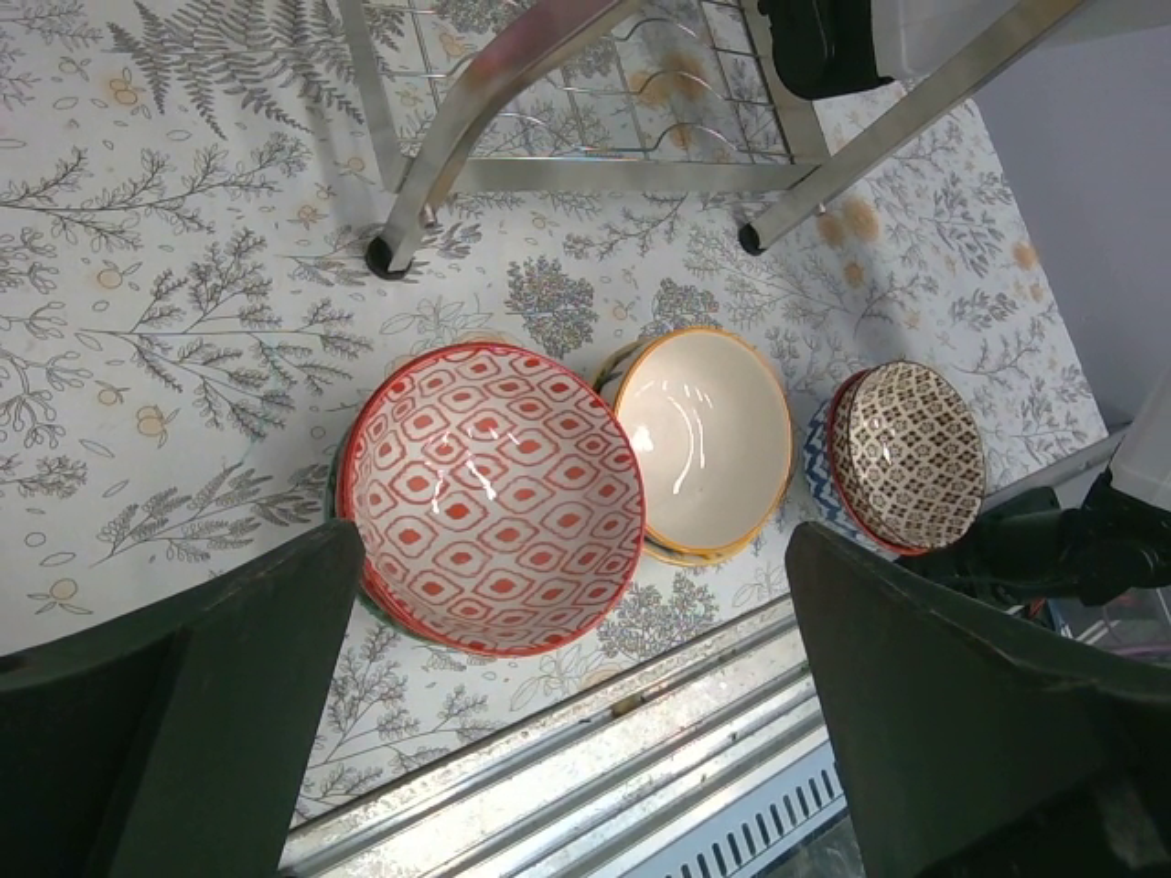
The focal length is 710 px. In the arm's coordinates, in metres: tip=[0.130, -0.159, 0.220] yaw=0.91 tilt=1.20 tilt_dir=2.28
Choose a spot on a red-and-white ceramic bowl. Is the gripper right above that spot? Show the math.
Red-and-white ceramic bowl: at (489, 485)
Where the gripper would land: (411, 586)
Gap right in the picture ≈ 0.035 m
Gap up in the picture ≈ 0.046 m
Picture right, in the arm's axes = (cos(yaw), sin(yaw)) = (cos(0.91), sin(0.91)) = (0.614, 0.790)
Picture up, in the arm's axes = (-sin(yaw), cos(yaw)) = (-0.790, 0.614)
Move = gap right × picture right + gap up × picture up = 0.035 × (0.614, 0.790) + 0.046 × (-0.790, 0.614) = (-0.015, 0.056) m
Target = tip + move = (0.130, -0.159) + (-0.015, 0.056) = (0.115, -0.103) m
Distance to move = √((-0.015)² + 0.056²) = 0.058 m
Lined up (within 0.02 m)? 0.058 ≥ 0.02, so no
